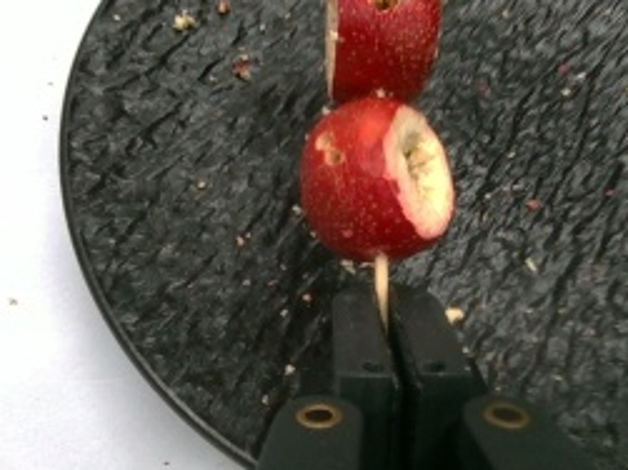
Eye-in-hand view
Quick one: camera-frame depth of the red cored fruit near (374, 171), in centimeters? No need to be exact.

About 9 centimeters.

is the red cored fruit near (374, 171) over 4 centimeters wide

No.

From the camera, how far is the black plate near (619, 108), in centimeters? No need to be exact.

About 17 centimeters.

